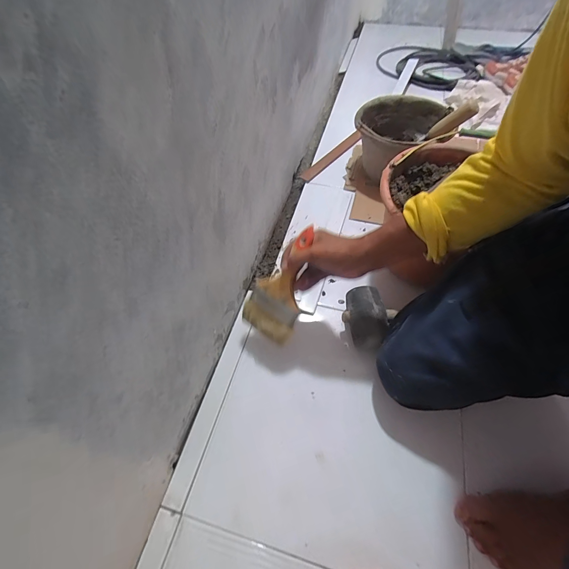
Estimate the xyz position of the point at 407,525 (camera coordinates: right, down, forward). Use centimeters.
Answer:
(17.9, 35.0, 43.3)

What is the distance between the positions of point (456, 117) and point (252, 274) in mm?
577

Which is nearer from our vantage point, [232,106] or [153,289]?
[153,289]

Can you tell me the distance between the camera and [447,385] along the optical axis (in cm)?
41.2

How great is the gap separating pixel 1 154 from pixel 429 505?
615mm

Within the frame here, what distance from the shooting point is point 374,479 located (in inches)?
18.38

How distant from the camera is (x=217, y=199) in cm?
43.9

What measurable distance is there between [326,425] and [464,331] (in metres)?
0.27

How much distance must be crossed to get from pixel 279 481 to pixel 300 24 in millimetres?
942

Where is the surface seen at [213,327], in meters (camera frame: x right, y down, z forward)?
(-0.124, 0.074, 0.518)

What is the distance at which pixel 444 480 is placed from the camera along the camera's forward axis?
46.1cm

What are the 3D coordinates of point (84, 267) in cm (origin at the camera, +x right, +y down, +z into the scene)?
(-15.4, -1.3, 23.0)

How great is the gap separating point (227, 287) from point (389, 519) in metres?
0.44

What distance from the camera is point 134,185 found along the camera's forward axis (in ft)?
0.89

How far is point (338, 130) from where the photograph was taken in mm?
1114

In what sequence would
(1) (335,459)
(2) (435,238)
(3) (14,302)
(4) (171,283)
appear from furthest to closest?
(1) (335,459), (2) (435,238), (4) (171,283), (3) (14,302)

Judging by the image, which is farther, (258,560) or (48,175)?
(258,560)

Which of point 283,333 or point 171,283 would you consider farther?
point 283,333

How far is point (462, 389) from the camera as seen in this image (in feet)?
1.33

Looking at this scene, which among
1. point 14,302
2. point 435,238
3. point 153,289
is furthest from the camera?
point 435,238

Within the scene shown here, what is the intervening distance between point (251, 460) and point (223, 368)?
16.6 centimetres

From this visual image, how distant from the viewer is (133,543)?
1.394 feet

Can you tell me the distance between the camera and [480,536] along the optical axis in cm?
40.3
